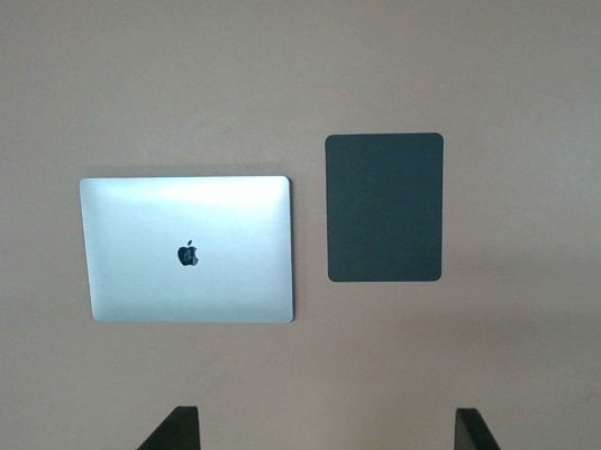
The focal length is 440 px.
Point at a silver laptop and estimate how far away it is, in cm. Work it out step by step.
Location: (184, 249)
Edges: (86, 251), (290, 249)
Apparent size = sqrt((290 - 86)**2 + (251 - 249)**2) = 204 px
True size ~ 30.2 cm
Depth = focal length * true size / apparent size = 440 * 30.2 / 204 = 65.1 cm
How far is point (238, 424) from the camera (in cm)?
67.9
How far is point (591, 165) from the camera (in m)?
0.604
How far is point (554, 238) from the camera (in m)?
0.621
